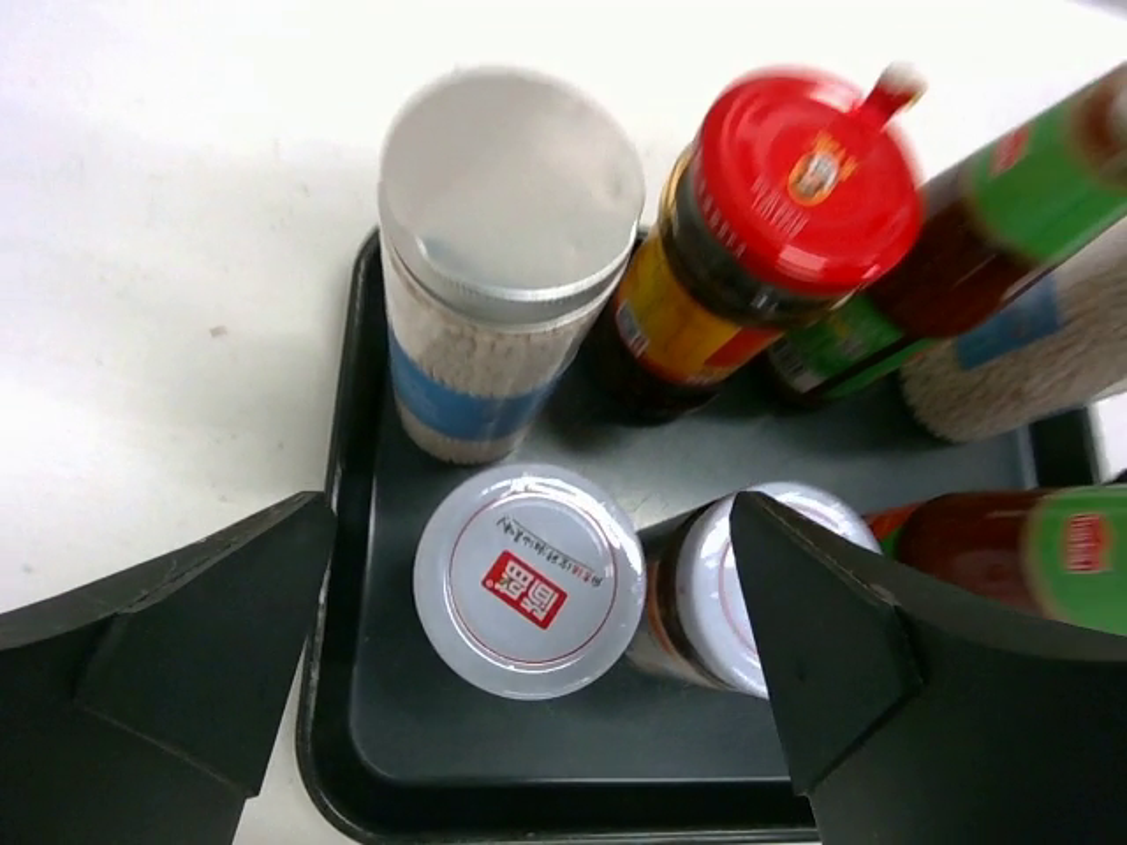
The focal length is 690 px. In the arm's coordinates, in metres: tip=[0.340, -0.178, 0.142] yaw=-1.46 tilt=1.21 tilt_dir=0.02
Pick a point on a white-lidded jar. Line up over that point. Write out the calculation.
White-lidded jar: pixel (530, 564)
Going straight down, the gripper lands at: (504, 533)
Gap right in the picture: about 0.007 m
Gap up in the picture: about -0.008 m
Picture right, in the arm's axes = (cos(yaw), sin(yaw)) = (cos(-1.46), sin(-1.46)) = (0.111, -0.994)
Picture up, in the arm's axes = (-sin(yaw), cos(yaw)) = (0.994, 0.111)
Move = gap right * picture right + gap up * picture up = 0.007 * (0.111, -0.994) + (-0.008) * (0.994, 0.111) = (-0.007, -0.008) m
Goal = tip + move = (0.340, -0.178) + (-0.007, -0.008) = (0.333, -0.186) m
Length of the move = sqrt((-0.007)^2 + (-0.008)^2) = 0.011 m
Lined up before moving (within 0.02 m)? 0.011 < 0.02, so yes
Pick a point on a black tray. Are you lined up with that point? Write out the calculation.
Black tray: pixel (412, 756)
Going straight down, the gripper lands at: (504, 533)
Gap right in the picture: about -0.015 m
Gap up in the picture: about -0.066 m
Picture right, in the arm's axes = (cos(yaw), sin(yaw)) = (cos(-1.46), sin(-1.46)) = (0.111, -0.994)
Picture up, in the arm's axes = (-sin(yaw), cos(yaw)) = (0.994, 0.111)
Move = gap right * picture right + gap up * picture up = -0.015 * (0.111, -0.994) + (-0.066) * (0.994, 0.111) = (-0.067, 0.008) m
Goal = tip + move = (0.340, -0.178) + (-0.067, 0.008) = (0.273, -0.170) m
Length of the move = sqrt((-0.067)^2 + 0.008^2) = 0.067 m
Lined up (within 0.02 m)? 0.067 >= 0.02, so no
